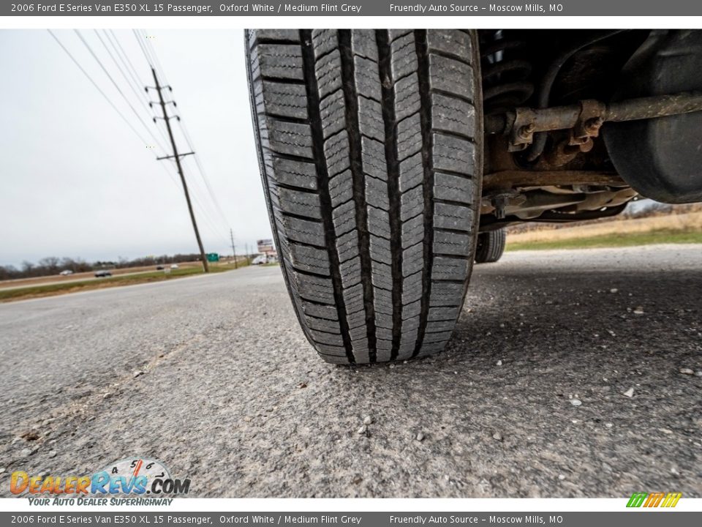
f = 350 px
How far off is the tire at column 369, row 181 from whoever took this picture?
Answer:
The camera depth at the tire at column 369, row 181 is 0.355 m.
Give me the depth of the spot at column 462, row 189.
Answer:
In this image, the depth of the spot at column 462, row 189 is roughly 0.369 m.
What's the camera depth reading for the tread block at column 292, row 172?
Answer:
In camera coordinates, the tread block at column 292, row 172 has a depth of 0.351 m.
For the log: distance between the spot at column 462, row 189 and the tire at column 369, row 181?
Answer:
Taking depth into account, the spot at column 462, row 189 and the tire at column 369, row 181 are 0.101 m apart.
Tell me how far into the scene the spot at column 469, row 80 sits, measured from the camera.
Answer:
The spot at column 469, row 80 appears at a camera distance of 0.344 m.
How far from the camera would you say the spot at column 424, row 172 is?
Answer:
The spot at column 424, row 172 appears at a camera distance of 0.356 m.
